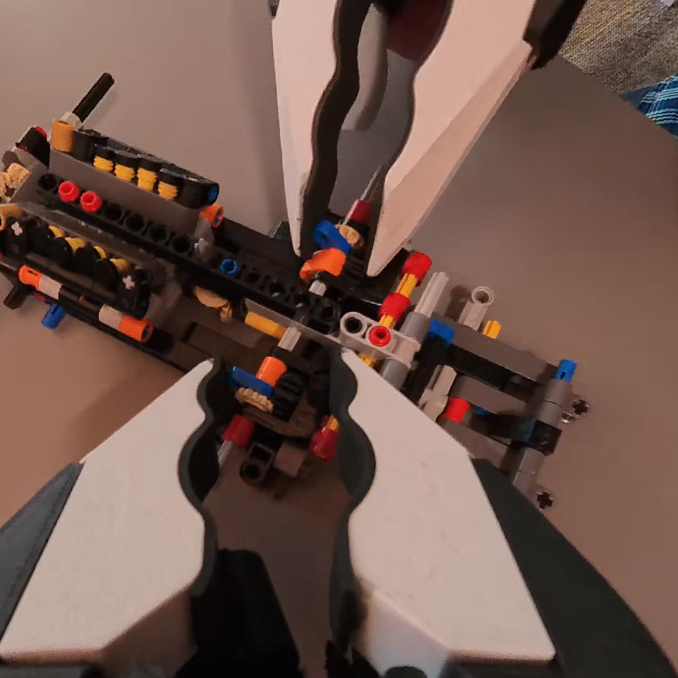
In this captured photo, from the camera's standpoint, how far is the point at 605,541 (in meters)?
0.160

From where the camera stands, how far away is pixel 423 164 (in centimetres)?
14.4

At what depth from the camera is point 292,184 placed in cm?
15.7

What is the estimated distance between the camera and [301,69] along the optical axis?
0.151 m

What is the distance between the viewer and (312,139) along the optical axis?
0.151 meters

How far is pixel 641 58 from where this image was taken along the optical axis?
1.435 metres

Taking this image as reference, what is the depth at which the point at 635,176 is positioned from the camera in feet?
0.748

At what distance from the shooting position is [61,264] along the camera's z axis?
0.494 ft

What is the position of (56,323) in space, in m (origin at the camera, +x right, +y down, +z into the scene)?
(-0.097, -0.004, 0.160)

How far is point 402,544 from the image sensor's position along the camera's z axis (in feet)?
0.244
